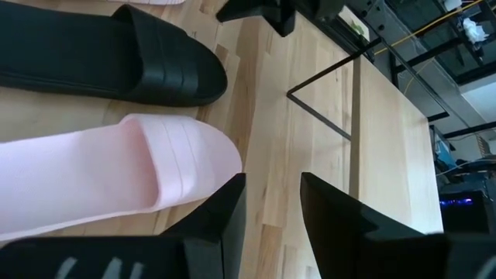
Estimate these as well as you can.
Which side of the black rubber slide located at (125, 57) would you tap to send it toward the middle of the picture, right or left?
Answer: Left
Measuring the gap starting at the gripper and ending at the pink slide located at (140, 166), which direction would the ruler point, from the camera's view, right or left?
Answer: Left
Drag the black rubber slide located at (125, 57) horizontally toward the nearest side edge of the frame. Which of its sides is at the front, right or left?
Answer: Left
